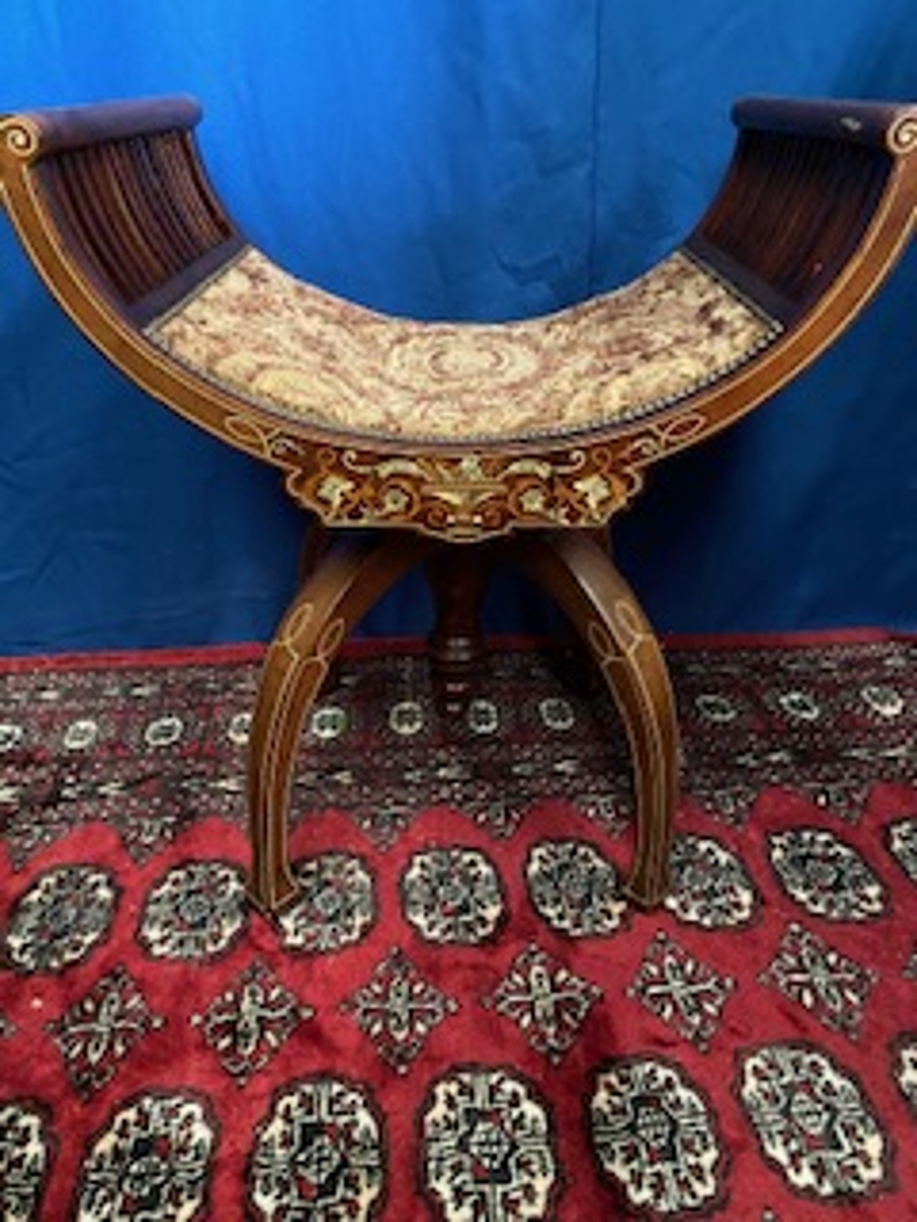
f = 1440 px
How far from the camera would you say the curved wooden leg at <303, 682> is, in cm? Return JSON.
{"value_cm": 101.6}
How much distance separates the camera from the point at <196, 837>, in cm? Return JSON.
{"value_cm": 115.4}
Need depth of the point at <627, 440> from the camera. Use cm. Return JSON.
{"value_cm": 93.0}
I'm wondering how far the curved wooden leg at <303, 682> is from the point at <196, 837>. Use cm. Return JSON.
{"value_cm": 21.5}
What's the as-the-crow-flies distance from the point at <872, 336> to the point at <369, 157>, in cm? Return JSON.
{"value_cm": 47.5}
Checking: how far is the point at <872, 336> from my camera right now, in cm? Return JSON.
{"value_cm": 129.4}
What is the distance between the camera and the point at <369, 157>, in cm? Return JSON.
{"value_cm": 121.2}
